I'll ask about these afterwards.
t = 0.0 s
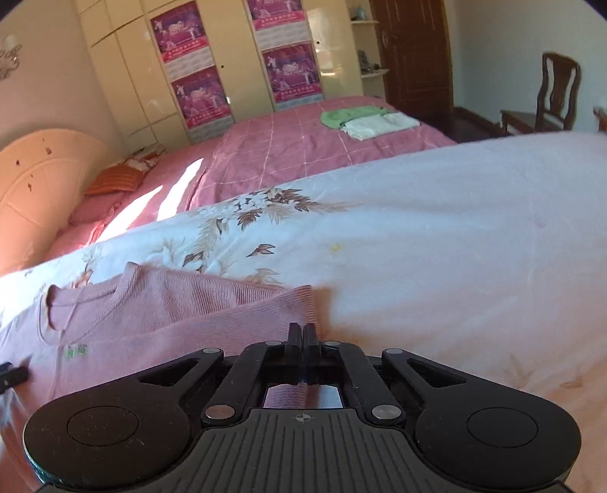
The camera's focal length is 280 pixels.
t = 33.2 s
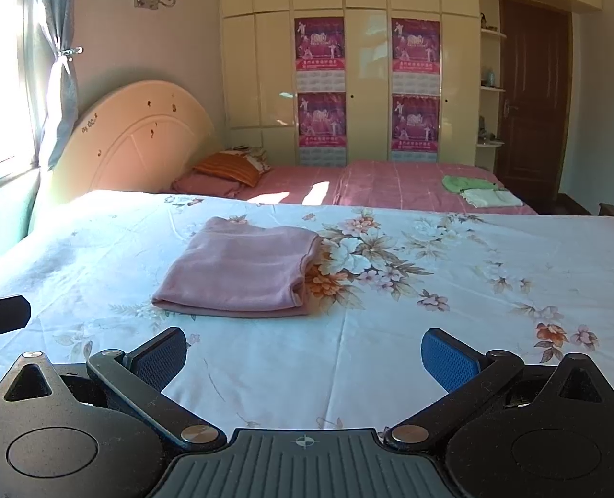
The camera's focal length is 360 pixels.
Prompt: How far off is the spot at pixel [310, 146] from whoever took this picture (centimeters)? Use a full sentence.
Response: In this image, the depth of the spot at pixel [310, 146] is roughly 285.8 cm.

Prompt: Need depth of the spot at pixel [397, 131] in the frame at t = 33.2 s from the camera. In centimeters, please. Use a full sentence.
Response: Along the camera's viewing axis, the spot at pixel [397, 131] in the frame at t = 33.2 s is 270.3 cm out.

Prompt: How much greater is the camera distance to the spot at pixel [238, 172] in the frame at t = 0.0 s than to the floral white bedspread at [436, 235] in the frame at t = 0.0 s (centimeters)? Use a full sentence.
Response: Taking the floral white bedspread at [436, 235] in the frame at t = 0.0 s as the reference, the spot at pixel [238, 172] in the frame at t = 0.0 s is farther away by 78.2 cm.

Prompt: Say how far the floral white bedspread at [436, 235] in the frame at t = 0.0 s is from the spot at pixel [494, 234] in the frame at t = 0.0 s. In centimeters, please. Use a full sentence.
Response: The 3D distance between the floral white bedspread at [436, 235] in the frame at t = 0.0 s and the spot at pixel [494, 234] in the frame at t = 0.0 s comes to 5.0 cm.

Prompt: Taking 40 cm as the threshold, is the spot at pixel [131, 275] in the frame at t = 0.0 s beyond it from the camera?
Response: No

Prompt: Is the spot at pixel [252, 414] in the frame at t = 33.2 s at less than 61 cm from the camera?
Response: Yes

